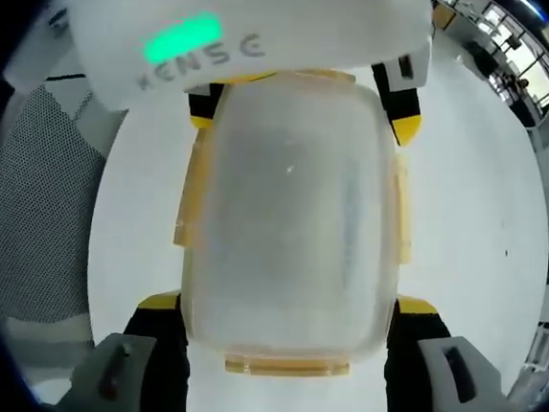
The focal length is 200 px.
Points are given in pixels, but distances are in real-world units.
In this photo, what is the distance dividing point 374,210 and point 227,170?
7.9 cm

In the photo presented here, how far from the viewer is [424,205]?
0.169m

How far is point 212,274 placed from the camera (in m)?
0.090

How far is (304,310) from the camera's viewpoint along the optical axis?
86 mm

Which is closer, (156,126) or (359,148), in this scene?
(359,148)

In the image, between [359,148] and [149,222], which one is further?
[149,222]

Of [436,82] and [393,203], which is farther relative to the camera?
[436,82]

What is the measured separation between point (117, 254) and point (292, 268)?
0.575 feet

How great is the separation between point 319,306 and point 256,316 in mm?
30

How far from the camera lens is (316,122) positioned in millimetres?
108

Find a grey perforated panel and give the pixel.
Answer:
(41, 223)

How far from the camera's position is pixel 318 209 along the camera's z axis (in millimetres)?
100

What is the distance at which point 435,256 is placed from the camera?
0.158 m

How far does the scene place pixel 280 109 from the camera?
0.355 feet

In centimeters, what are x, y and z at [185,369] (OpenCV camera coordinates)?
(-4.2, 7.5, 6.4)

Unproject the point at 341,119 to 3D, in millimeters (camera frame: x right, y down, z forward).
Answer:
(39, -51, 106)

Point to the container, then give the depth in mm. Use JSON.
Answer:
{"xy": [290, 214], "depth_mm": 100}

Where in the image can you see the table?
(468, 223)

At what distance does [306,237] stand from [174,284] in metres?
0.124

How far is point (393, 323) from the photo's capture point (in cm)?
7.3

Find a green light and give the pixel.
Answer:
(182,38)
